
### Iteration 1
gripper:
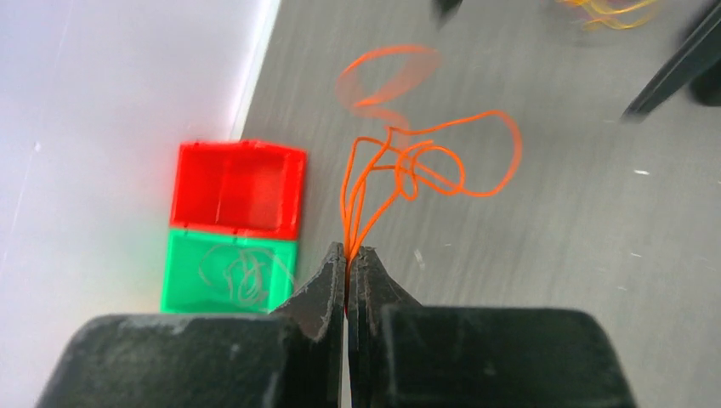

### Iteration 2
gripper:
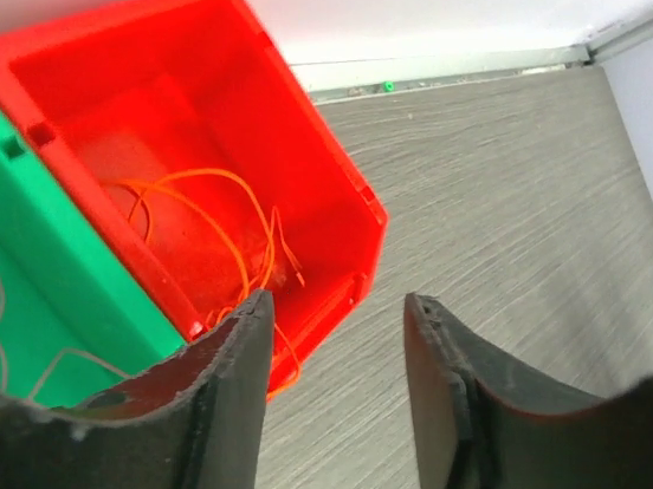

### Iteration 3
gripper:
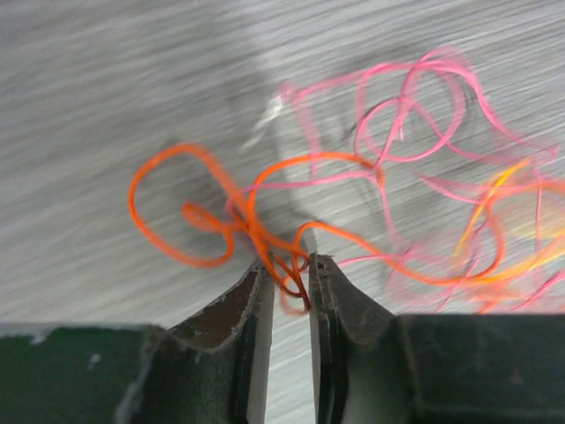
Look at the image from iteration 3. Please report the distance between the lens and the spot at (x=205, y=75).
121 millimeters
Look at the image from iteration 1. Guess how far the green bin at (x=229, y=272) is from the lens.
548 millimeters
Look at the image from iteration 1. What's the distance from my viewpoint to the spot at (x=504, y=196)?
407 millimeters
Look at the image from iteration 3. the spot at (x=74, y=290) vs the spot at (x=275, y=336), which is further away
The spot at (x=275, y=336)
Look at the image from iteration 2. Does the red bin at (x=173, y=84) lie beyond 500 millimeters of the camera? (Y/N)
N
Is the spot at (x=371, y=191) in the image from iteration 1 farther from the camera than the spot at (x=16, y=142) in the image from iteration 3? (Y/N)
Y
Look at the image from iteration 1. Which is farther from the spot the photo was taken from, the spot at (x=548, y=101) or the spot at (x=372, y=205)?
The spot at (x=372, y=205)
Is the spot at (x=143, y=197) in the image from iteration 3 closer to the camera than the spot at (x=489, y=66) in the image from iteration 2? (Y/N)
Y
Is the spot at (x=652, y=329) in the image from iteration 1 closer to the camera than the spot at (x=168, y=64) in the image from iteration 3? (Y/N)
N
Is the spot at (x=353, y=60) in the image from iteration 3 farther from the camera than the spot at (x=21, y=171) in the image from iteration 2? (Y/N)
N
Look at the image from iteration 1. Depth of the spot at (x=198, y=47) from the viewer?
511 millimeters
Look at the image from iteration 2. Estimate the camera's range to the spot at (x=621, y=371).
528 millimeters
